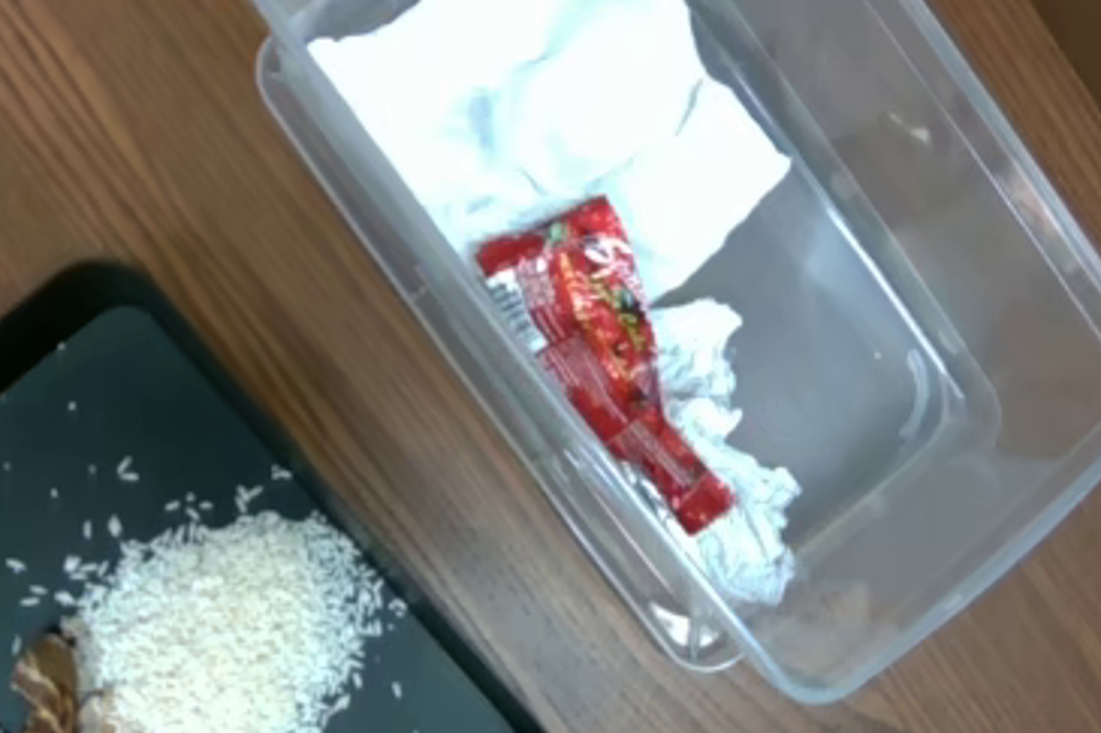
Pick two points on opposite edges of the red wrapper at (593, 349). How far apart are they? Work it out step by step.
True span ≈ 11.0 cm
Endpoints: (541, 223), (650, 485)
Span in the image = √((650 - 541)² + (485 - 223)²) = 284 px
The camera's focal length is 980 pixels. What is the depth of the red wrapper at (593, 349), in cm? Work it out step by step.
Distance = focal length × true span / span in the image = 980 × 11.0 / 284 = 38.0 cm
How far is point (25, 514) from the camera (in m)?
0.376
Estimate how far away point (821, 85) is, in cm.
40.6
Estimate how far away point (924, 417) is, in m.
0.439
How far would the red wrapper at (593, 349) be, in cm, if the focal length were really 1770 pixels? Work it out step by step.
Distance = focal length × true span / span in the image = 1770 × 11.0 / 284 = 68.6 cm
